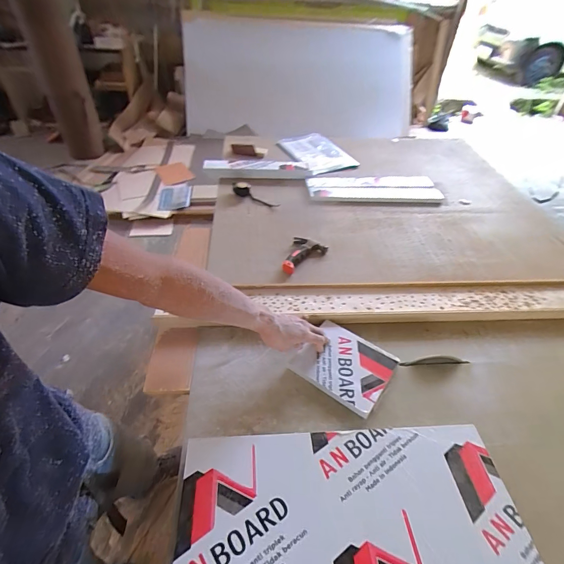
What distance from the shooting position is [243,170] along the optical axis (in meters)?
1.302

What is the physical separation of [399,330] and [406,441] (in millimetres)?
293

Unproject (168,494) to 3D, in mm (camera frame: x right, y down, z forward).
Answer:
(-407, 758, 1212)

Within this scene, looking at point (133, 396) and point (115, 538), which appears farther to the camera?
point (133, 396)

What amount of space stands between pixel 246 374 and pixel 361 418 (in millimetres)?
240

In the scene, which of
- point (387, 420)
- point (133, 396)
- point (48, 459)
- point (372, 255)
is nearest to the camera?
point (48, 459)

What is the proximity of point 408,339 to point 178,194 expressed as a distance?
2.147 meters

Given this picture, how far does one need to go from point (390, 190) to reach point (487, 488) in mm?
975

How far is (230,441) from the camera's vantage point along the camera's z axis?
22.26 inches

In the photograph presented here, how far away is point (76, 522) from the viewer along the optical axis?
474mm

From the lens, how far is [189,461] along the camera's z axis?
538 millimetres

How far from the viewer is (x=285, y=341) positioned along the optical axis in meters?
0.647

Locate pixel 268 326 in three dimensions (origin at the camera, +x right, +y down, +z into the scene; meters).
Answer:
(-0.024, 0.080, 0.616)

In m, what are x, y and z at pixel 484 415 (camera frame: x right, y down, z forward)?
(0.390, 0.257, 0.654)

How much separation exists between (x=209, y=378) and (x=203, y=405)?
0.060 metres

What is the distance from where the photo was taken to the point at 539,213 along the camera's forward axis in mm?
1120

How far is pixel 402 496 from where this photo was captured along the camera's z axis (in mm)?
514

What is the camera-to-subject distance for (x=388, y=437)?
58.0cm

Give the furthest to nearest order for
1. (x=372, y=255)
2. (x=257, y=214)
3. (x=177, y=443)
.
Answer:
(x=177, y=443) > (x=257, y=214) > (x=372, y=255)

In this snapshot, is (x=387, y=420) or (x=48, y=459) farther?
(x=387, y=420)

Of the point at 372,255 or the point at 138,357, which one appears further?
the point at 138,357

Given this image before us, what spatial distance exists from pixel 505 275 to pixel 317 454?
2.538 feet

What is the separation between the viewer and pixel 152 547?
108.8 centimetres
